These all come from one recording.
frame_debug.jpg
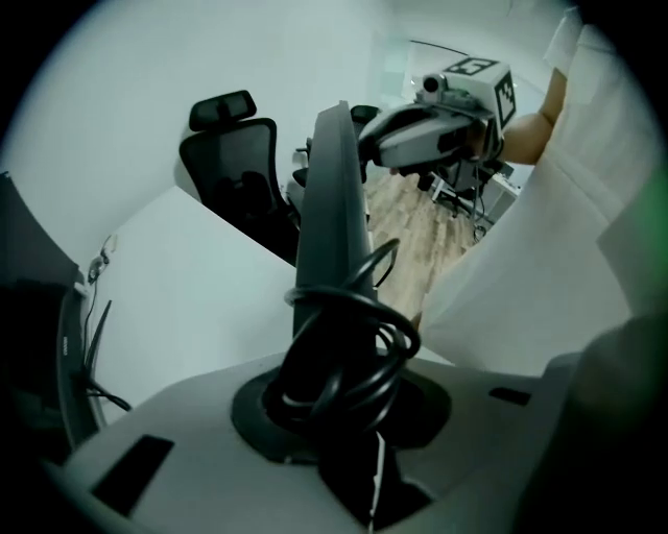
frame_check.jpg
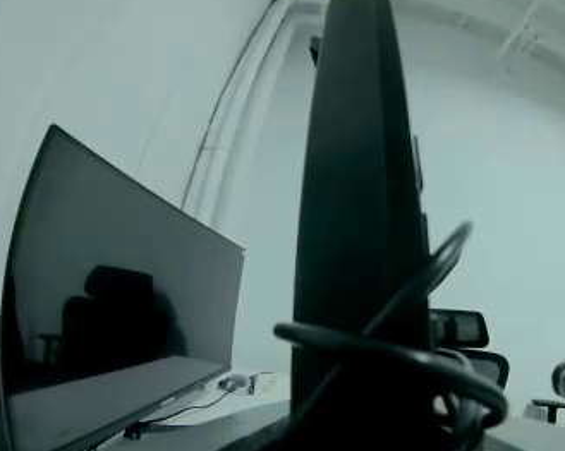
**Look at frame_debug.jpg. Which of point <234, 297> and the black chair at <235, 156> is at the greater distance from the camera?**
the black chair at <235, 156>

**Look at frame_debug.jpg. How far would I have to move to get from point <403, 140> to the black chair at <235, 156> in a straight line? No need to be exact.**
approx. 93 centimetres

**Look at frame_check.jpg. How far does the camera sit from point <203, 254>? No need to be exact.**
approx. 59 centimetres

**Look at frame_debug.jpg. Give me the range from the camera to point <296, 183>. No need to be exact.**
approx. 141 centimetres

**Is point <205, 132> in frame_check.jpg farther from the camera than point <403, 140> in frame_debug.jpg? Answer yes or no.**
yes

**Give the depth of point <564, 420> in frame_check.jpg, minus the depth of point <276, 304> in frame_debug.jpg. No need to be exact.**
38 centimetres

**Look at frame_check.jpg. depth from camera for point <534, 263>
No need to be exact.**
approx. 99 centimetres

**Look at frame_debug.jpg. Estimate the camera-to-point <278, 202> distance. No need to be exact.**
approx. 90 centimetres

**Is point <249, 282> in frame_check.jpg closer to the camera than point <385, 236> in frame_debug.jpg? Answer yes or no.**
yes

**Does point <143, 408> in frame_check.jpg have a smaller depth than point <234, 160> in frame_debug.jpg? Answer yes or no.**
yes

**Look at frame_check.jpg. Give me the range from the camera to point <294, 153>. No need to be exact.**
approx. 137 centimetres

